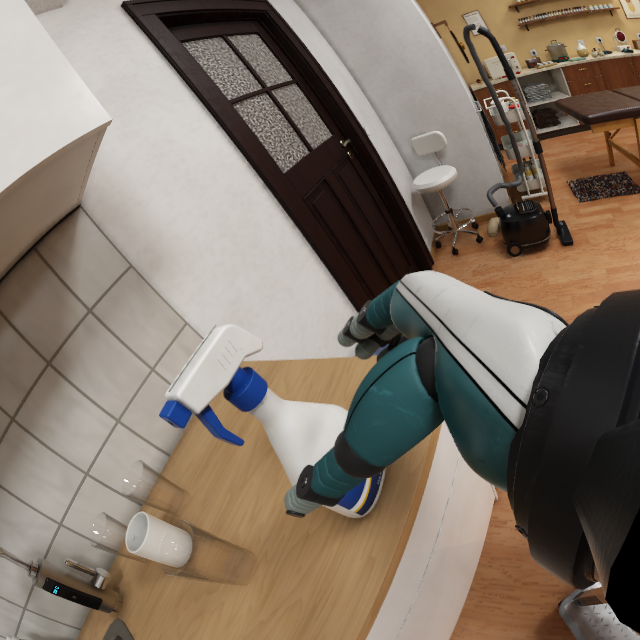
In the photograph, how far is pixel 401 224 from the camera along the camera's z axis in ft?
6.23

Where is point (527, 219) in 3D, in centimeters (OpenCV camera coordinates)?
(124.4, -60.3, 147.4)

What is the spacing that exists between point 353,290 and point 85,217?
1019mm

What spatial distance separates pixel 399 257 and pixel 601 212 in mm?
1567

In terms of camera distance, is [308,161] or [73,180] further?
[308,161]

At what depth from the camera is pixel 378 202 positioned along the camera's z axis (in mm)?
1776

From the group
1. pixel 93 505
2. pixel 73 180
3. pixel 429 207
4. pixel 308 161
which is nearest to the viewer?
pixel 73 180

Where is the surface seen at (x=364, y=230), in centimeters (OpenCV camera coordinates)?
(24.0, -48.3, 159.2)

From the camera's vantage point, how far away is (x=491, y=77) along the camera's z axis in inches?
95.00

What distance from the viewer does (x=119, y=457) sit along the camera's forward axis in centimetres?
53.6

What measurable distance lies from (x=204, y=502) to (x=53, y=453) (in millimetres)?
351

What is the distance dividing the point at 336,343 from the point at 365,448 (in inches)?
42.69

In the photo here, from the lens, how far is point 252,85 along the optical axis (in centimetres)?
109.4

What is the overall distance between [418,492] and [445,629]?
0.68 m

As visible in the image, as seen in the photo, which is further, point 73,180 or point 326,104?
point 326,104

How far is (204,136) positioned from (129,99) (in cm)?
28.0

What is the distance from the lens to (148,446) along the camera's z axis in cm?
59.5

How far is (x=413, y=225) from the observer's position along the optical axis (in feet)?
6.37

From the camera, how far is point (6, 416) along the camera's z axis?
0.36 meters

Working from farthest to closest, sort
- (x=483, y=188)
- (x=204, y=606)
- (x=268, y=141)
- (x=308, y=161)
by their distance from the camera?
(x=483, y=188)
(x=308, y=161)
(x=268, y=141)
(x=204, y=606)

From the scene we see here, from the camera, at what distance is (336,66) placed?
1541 millimetres

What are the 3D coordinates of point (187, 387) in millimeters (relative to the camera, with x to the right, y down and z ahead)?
(-87, 44, 185)

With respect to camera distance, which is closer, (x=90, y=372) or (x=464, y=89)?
(x=90, y=372)
